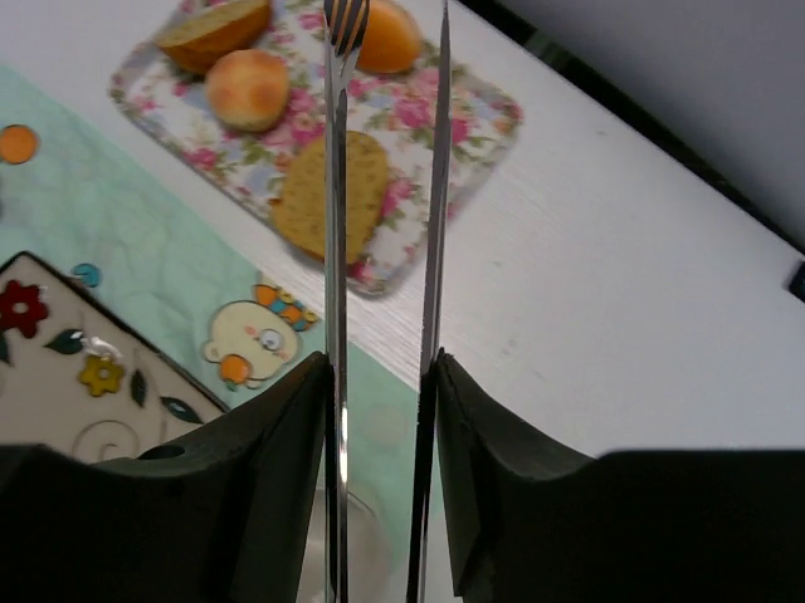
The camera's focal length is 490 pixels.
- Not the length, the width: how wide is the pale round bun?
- 0.064 metres
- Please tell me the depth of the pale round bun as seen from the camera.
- 0.380 metres
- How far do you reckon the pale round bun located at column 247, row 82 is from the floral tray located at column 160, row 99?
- 0.092 metres
